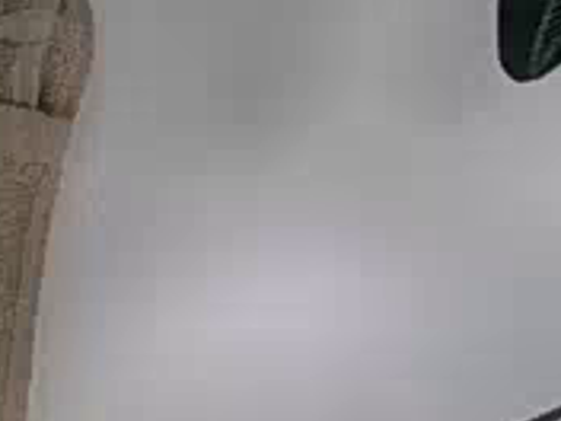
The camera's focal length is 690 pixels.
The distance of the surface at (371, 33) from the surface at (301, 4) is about 4.5 centimetres.
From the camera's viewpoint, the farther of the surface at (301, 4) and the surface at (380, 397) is the surface at (380, 397).
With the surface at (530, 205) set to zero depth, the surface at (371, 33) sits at -11.9 centimetres.
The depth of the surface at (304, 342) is 40.1 centimetres.
